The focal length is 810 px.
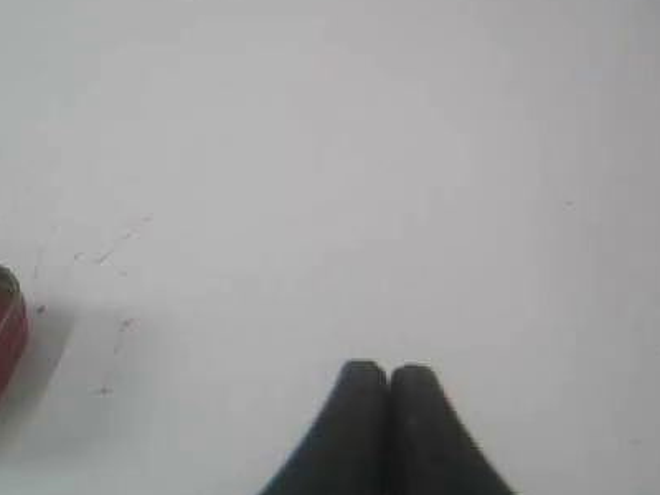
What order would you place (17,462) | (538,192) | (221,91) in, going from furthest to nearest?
(221,91), (538,192), (17,462)

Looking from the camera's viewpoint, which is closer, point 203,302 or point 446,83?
point 203,302

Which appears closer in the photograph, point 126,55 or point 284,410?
point 284,410

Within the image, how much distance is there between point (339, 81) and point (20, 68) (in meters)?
0.205

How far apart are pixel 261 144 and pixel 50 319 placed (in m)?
0.155

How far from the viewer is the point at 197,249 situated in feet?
1.304

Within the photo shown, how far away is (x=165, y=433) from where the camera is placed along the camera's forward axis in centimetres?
32.2

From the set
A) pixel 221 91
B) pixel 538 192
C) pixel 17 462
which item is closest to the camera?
pixel 17 462

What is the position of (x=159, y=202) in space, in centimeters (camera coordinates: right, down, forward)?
(-8.7, -2.4, 42.5)

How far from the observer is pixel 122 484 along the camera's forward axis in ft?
1.007

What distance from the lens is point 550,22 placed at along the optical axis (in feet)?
1.908

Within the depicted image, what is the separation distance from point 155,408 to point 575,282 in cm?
18.8

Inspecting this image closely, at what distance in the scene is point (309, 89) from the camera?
1.673ft

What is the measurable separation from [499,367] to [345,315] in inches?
2.81

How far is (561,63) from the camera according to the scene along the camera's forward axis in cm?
53.0

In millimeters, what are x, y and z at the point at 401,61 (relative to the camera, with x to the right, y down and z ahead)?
(48, -124, 537)

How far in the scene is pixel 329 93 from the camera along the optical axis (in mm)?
508

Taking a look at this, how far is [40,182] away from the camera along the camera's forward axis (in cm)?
44.0

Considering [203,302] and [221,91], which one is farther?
[221,91]

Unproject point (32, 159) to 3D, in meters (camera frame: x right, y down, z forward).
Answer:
(-0.161, -0.049, 0.456)

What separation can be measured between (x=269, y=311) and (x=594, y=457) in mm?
149

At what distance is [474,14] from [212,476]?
416mm

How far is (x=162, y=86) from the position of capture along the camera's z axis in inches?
20.37
